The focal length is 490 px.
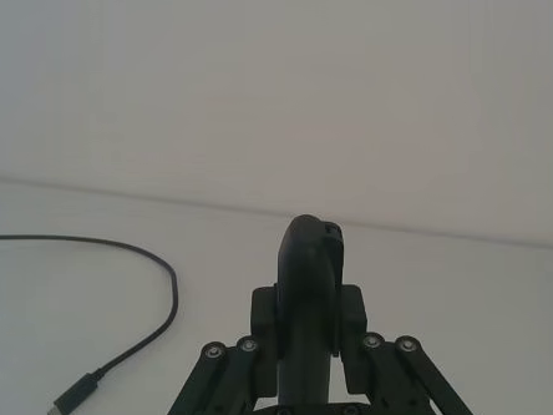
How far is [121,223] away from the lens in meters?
0.521

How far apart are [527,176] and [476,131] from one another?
0.241 ft

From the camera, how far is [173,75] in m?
0.548

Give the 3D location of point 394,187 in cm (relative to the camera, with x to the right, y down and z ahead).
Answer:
(13.2, -2.2, 54.8)

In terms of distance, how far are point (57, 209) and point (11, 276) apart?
0.138 meters

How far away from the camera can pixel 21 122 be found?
621mm

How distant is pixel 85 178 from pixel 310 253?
0.557 meters

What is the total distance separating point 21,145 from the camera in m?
0.638

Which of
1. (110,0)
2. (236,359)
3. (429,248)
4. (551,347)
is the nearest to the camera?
(236,359)

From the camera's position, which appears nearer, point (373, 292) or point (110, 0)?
point (373, 292)

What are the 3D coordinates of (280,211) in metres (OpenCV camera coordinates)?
(0.005, 0.005, 0.587)

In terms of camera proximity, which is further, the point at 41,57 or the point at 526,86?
the point at 41,57

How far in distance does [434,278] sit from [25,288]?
346 mm

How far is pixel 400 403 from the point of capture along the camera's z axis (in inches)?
4.99

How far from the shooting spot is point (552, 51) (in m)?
0.453

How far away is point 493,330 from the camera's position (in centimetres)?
34.9

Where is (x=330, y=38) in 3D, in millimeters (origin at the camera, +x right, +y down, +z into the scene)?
(55, -170, 491)

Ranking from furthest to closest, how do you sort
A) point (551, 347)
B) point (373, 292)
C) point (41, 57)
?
point (41, 57), point (373, 292), point (551, 347)

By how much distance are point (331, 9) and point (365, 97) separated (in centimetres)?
9.4

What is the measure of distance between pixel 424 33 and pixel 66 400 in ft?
1.408

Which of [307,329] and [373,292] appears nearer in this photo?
[307,329]

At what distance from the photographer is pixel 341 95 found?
515 mm

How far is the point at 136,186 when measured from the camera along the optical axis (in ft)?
2.068
